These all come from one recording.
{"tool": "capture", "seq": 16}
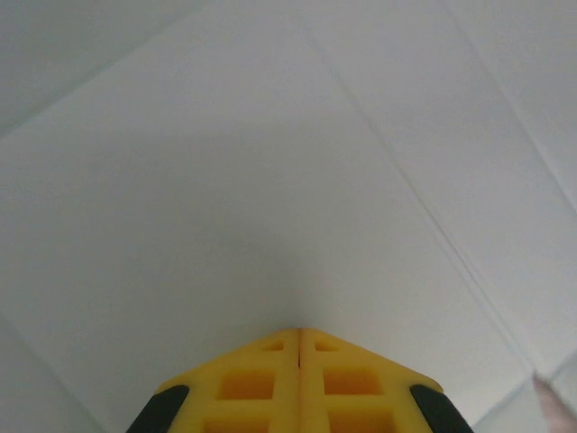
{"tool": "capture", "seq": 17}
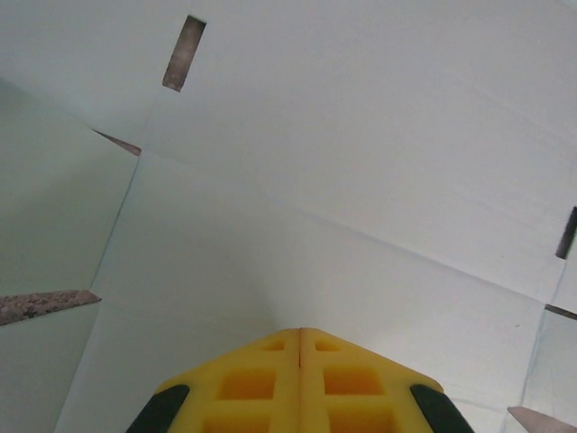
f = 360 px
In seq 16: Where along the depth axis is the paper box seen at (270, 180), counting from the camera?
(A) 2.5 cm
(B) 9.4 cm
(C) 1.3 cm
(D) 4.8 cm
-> (B) 9.4 cm
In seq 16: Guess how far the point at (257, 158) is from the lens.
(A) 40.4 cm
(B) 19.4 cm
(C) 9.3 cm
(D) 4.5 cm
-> (C) 9.3 cm
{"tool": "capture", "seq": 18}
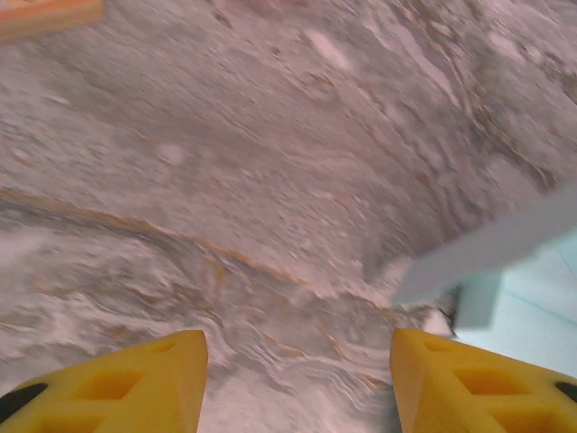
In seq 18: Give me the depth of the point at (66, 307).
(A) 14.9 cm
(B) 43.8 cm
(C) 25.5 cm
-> (A) 14.9 cm
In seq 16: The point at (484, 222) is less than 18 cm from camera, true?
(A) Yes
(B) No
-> (A) Yes
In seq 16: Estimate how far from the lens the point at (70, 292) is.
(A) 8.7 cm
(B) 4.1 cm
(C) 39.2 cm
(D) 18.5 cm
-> (A) 8.7 cm
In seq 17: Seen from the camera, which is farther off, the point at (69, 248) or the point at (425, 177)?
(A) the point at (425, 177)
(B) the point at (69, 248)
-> (A) the point at (425, 177)
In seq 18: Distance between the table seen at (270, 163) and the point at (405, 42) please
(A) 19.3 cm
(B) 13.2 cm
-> (B) 13.2 cm
